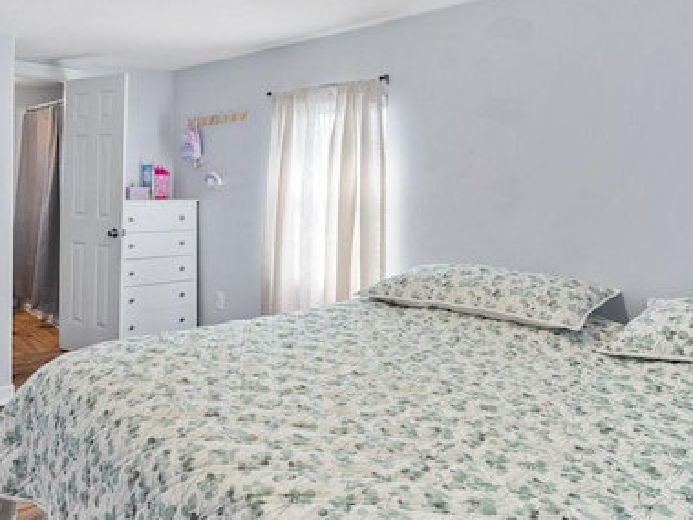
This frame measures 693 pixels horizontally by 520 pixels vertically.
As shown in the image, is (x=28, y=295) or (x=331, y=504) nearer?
(x=331, y=504)

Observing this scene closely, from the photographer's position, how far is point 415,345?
2.16 m

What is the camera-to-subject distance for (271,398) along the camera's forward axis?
1.59m

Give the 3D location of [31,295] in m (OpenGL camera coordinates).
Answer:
(-2.85, -0.33, -5.33)

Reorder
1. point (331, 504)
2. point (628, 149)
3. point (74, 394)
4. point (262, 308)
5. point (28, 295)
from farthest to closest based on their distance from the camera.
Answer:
1. point (28, 295)
2. point (262, 308)
3. point (628, 149)
4. point (74, 394)
5. point (331, 504)

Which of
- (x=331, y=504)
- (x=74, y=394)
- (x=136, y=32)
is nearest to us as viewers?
(x=331, y=504)

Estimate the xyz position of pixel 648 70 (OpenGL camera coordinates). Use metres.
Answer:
(1.18, 0.76, -2.55)

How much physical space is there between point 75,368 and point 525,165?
2.11m

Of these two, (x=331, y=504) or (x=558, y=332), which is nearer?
(x=331, y=504)

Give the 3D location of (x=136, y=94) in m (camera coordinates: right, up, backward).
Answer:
(-1.62, 1.27, -4.49)

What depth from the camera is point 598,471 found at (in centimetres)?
129

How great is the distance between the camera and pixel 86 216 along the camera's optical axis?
4.16 meters

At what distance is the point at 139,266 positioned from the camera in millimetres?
4118

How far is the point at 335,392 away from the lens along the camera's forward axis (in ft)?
5.44

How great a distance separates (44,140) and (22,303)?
1578mm

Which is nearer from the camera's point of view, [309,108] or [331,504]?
[331,504]

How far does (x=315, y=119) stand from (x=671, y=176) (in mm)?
1922

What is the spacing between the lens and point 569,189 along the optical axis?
2790 mm

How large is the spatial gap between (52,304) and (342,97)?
3364 millimetres

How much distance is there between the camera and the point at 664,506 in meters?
1.17

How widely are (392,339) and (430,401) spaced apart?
601mm

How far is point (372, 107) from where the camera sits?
134 inches

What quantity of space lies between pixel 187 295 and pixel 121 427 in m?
3.12
